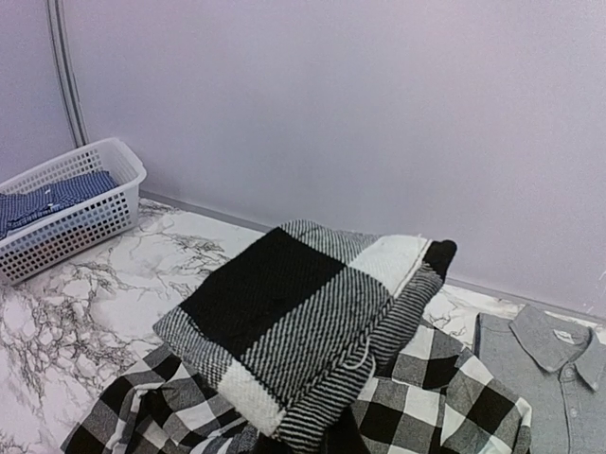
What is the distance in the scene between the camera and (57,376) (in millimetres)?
303

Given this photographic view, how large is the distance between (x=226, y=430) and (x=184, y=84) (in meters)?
0.488

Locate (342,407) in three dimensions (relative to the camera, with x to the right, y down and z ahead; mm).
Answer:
(10, 40, 62)

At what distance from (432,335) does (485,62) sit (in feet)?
1.084

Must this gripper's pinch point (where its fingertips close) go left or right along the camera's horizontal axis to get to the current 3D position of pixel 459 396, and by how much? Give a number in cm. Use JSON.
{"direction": "right", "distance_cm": 17.3}

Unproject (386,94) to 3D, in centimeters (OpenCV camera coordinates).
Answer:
(11.2, -16.0, 36.8)

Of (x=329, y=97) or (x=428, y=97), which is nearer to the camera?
(x=428, y=97)

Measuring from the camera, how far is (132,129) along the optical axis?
58.1 cm

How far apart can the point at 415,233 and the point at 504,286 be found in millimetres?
181

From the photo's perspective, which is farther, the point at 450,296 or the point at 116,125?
the point at 116,125

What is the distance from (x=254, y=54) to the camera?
40.4 centimetres

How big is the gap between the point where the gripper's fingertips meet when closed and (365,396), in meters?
0.271

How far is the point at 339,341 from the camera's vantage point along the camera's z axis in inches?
2.68

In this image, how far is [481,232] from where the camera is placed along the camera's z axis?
0.414m

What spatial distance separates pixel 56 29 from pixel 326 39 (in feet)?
2.005

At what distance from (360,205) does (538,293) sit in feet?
1.106

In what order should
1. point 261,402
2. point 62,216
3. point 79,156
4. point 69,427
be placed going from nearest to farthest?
point 261,402, point 69,427, point 62,216, point 79,156

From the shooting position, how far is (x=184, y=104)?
49.8 centimetres

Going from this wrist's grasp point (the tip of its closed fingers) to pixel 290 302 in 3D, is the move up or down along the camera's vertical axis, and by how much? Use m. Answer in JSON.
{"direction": "up", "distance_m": 0.034}

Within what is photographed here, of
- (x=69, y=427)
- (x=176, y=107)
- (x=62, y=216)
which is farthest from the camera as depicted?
(x=176, y=107)

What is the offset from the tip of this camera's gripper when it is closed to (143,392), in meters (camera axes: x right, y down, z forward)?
(-0.146, 0.109, 0.166)

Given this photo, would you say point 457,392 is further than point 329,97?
No

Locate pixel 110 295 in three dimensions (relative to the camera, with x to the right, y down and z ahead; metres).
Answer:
(-0.272, 0.105, 0.419)

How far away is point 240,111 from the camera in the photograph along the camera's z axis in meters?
0.465

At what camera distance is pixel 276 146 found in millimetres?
475

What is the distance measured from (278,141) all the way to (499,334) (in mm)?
406

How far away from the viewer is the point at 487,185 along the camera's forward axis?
1.231 feet
